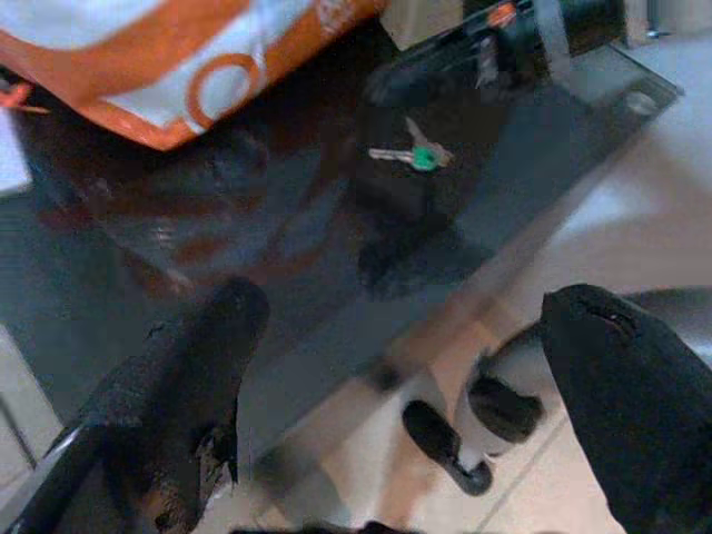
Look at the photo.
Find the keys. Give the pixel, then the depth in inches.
(x=412, y=156), 12.4 inches

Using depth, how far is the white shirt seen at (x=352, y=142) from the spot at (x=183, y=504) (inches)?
I'd need a view that shows the white shirt, and this one doesn't.

